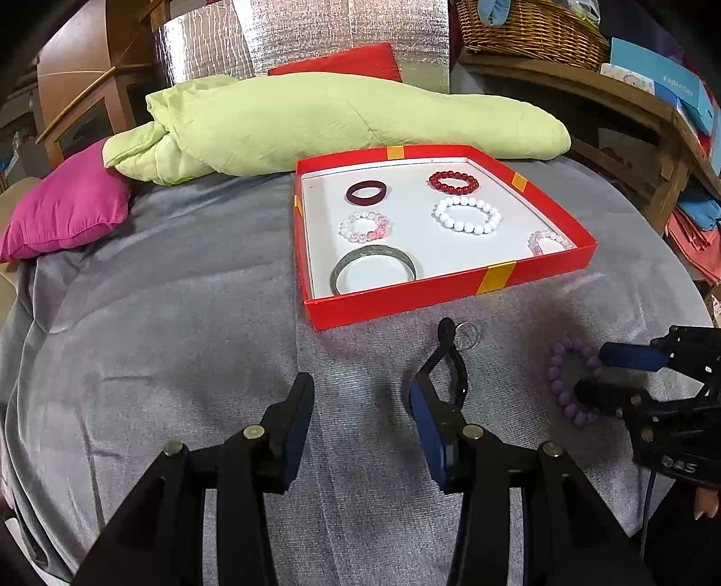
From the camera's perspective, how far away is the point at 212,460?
0.225 ft

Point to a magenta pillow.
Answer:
[62, 208]

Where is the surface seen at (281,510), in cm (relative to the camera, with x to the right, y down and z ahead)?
(-4.3, 10.9, 11.7)

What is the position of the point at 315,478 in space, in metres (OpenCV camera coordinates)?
(-0.024, 0.091, 0.128)

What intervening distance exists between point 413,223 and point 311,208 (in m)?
0.117

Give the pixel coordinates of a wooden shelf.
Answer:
[586,85]

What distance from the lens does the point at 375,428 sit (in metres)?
0.143

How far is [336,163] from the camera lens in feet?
1.135

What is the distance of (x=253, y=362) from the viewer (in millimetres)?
178

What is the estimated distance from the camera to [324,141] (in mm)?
344

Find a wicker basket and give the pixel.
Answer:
(527, 27)

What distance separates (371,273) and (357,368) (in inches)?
3.17

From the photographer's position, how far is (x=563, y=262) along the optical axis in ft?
0.618

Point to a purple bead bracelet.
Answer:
(554, 374)

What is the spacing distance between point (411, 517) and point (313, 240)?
233mm

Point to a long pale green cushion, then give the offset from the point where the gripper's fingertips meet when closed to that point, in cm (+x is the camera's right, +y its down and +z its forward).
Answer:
(342, 121), offset (-2.5, -30.1, 19.5)

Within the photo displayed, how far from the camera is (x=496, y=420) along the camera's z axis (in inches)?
5.36

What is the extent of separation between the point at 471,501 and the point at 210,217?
1.354 feet

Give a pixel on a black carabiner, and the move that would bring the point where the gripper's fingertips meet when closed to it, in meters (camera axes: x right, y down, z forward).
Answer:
(450, 355), offset (0.056, -0.006, 0.033)

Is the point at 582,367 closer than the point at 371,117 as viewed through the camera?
Yes

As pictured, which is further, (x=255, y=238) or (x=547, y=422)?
(x=255, y=238)

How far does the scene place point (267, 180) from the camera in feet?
1.281

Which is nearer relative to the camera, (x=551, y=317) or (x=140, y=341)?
(x=551, y=317)
